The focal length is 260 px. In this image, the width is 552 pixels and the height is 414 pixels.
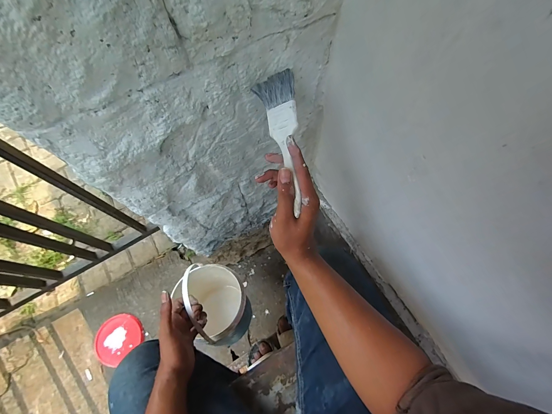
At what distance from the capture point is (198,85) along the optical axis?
347mm

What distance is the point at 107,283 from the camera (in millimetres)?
1102

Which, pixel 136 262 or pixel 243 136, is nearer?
pixel 243 136

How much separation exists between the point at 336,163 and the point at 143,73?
1.380ft

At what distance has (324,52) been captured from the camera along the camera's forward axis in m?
0.419

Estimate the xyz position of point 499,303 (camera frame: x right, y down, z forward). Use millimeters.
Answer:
(310, 133, 366)

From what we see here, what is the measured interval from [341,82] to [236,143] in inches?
7.98

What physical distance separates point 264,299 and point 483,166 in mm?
937

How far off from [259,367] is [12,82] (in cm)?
56.3

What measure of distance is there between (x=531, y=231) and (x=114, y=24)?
453 mm

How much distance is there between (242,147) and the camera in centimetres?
49.6

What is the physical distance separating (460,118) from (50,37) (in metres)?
0.399

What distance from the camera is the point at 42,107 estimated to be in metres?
0.275

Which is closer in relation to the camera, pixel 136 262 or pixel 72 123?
pixel 72 123

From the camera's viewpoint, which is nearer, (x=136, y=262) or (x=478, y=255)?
(x=478, y=255)

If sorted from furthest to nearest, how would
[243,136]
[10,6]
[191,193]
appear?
1. [191,193]
2. [243,136]
3. [10,6]

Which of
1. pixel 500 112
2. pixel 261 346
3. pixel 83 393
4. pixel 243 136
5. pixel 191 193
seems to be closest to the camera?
pixel 500 112

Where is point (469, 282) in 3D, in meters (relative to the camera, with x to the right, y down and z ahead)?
(0.291, 0.113, 0.398)

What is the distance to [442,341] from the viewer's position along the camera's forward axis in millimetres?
585

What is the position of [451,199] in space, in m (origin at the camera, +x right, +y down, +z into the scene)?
(0.229, -0.010, 0.346)

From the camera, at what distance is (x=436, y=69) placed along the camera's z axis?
0.278 meters

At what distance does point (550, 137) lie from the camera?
215 millimetres

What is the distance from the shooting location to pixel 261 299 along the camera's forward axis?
1.076 meters
